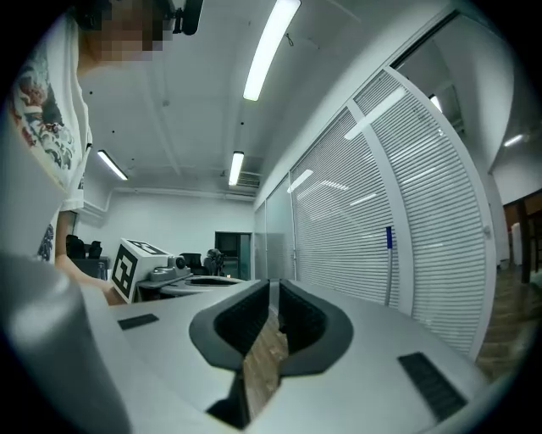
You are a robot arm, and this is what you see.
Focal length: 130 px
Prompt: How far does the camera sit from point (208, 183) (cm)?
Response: ~386.1 cm

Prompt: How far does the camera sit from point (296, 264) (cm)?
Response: ~164.9 cm

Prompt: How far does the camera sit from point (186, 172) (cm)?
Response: ~344.1 cm

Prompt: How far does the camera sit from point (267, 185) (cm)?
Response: ~303.9 cm

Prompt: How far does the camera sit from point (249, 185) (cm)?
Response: ~389.0 cm

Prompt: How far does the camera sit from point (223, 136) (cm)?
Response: ~254.2 cm

